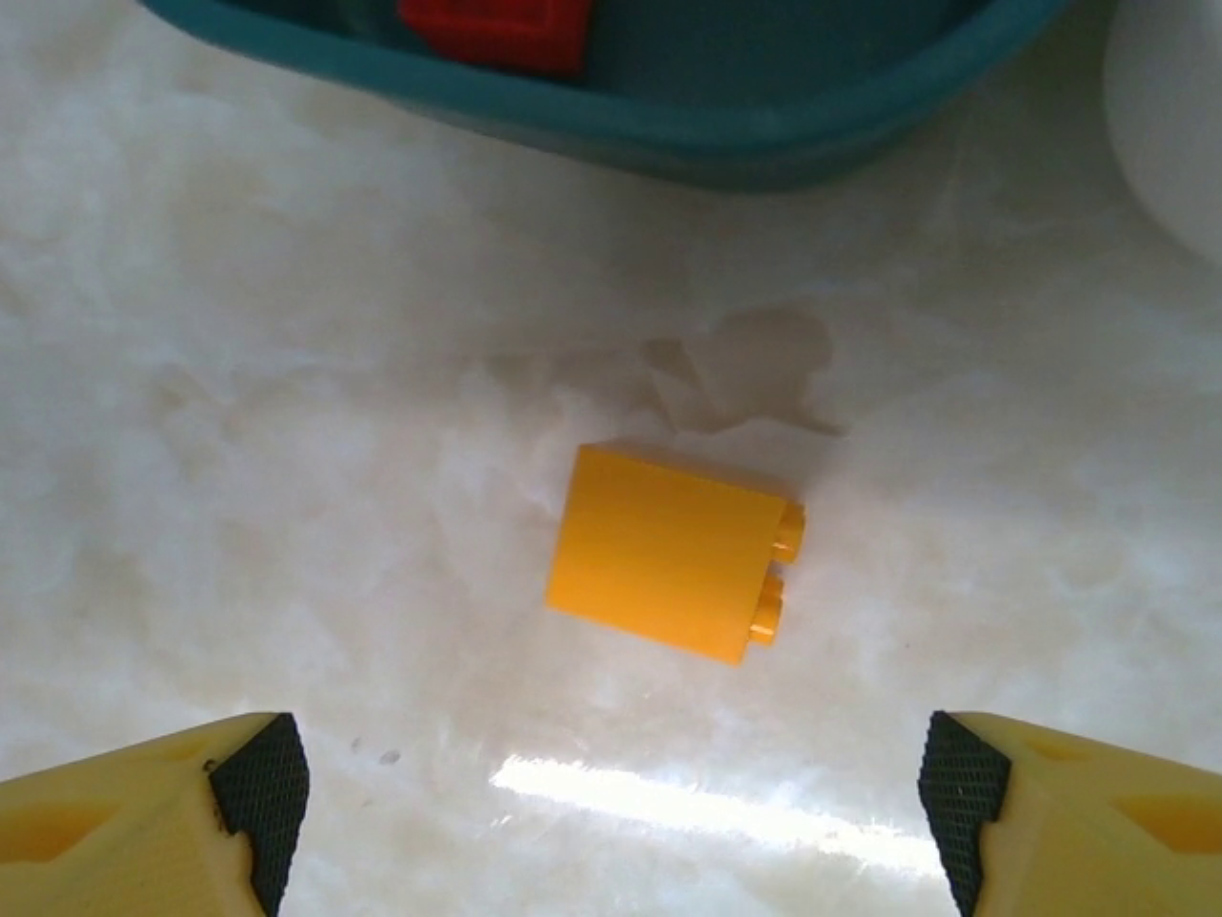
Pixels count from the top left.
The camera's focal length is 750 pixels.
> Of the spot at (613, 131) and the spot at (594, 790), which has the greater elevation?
spot at (613, 131)
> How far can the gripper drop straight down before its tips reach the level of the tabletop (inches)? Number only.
3.0
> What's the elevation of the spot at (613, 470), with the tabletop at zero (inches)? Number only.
1.2
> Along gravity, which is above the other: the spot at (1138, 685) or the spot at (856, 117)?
spot at (856, 117)
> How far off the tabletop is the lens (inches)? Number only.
6.4
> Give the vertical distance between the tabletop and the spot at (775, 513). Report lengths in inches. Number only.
1.2
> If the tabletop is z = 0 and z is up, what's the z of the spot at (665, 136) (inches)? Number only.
2.6
